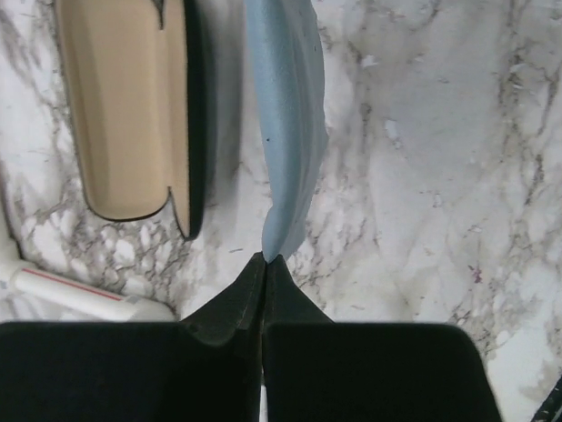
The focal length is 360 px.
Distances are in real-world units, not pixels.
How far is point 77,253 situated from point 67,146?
111 mm

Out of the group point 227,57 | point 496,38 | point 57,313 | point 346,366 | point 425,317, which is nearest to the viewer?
point 346,366

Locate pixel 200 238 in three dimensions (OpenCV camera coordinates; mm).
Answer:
(-67, 23, 297)

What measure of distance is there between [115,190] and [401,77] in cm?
21.4

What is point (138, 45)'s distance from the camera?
0.245 metres

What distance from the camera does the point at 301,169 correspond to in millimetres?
132

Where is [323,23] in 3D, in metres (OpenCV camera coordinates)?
(0.025, -0.109, 0.206)

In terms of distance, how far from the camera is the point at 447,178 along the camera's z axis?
216mm

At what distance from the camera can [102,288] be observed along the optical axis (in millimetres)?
364

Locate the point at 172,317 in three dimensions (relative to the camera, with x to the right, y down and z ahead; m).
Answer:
(-0.102, 0.100, 0.335)

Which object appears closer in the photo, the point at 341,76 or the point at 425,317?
the point at 341,76

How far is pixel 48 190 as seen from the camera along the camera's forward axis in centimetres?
33.4

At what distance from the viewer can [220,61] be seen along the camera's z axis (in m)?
0.235

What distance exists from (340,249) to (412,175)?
7.3 cm

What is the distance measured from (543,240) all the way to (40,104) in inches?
15.19

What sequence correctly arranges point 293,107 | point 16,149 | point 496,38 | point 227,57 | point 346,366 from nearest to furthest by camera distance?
point 346,366 → point 293,107 → point 496,38 → point 227,57 → point 16,149

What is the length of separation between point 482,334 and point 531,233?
0.270 ft

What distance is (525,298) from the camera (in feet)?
0.750

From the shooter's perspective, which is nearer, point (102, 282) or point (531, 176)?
point (531, 176)

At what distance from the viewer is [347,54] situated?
0.208m

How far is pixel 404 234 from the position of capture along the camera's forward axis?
0.239m

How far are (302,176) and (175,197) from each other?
6.32 inches
